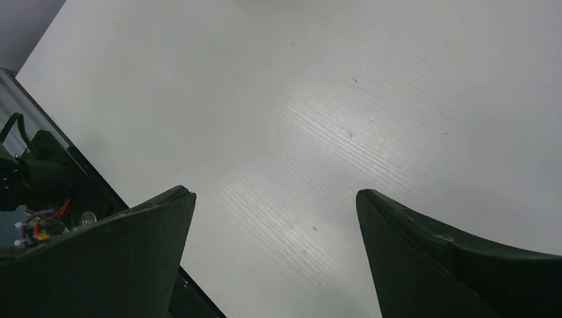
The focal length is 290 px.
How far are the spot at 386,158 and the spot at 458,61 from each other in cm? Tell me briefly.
Looks like 12.2 centimeters.

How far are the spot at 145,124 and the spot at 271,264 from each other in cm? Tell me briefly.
Looks like 25.9 centimeters.

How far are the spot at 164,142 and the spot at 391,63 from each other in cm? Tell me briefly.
Looks like 29.9 centimeters.

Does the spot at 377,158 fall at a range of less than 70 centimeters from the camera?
Yes

